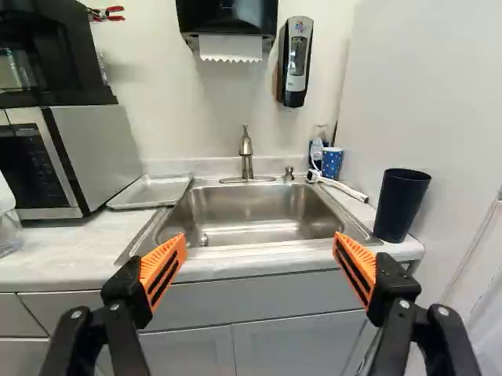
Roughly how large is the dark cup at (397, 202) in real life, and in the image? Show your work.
Real size: about 18.0 cm
Edges: (382, 239), (410, 170)
Size in pixels = sqrt((410 - 382)^2 + (239 - 170)^2) = 74 px
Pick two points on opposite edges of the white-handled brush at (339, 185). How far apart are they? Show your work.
Real size: about 26.4 cm
Edges: (307, 174), (368, 196)
Size in pixels = sqrt((368 - 307)^2 + (196 - 174)^2) = 65 px
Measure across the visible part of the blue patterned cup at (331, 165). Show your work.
Real size: about 13.0 cm
Edges: (330, 177), (333, 147)
Size in pixels = sqrt((333 - 330)^2 + (177 - 147)^2) = 30 px
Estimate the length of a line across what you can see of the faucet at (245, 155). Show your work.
Real size: about 24.3 cm
Edges: (244, 124), (247, 182)
Size in pixels = sqrt((247 - 244)^2 + (182 - 124)^2) = 58 px
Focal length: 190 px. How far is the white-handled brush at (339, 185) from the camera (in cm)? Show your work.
Depth = focal length * real size / size in pixels = 190 * 26.4 / 65 = 77.2 cm
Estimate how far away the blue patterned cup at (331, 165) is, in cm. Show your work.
Depth = focal length * real size / size in pixels = 190 * 13.0 / 30 = 82.3 cm
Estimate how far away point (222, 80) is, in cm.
79.3
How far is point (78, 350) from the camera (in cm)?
8.7
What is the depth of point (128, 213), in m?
0.606
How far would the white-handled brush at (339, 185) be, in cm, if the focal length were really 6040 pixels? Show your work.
Depth = focal length * real size / size in pixels = 6040 * 26.4 / 65 = 2453.2 cm
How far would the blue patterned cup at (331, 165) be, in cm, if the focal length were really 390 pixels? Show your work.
Depth = focal length * real size / size in pixels = 390 * 13.0 / 30 = 169.0 cm
